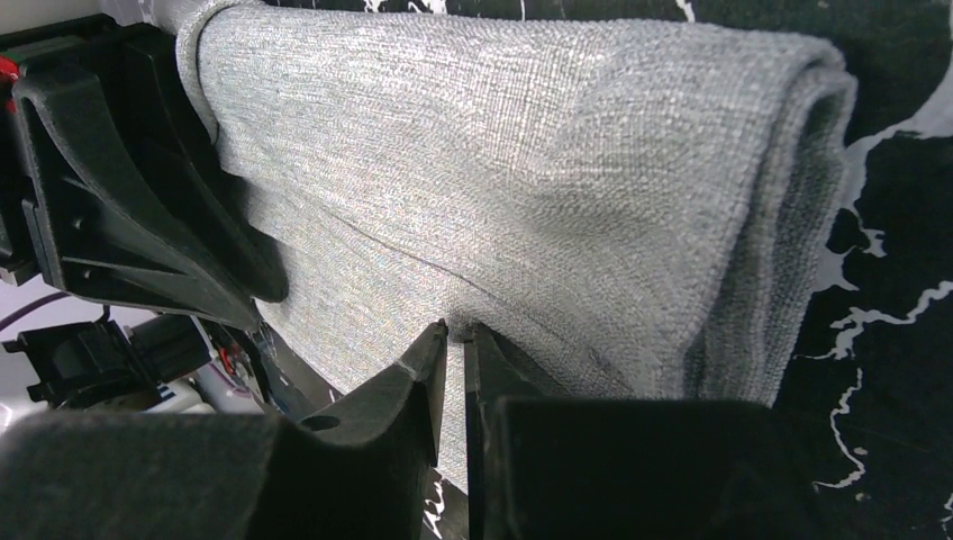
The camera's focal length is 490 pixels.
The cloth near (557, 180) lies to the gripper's right.
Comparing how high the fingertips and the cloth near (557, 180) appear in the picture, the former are lower.
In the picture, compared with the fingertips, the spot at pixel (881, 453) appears lower.
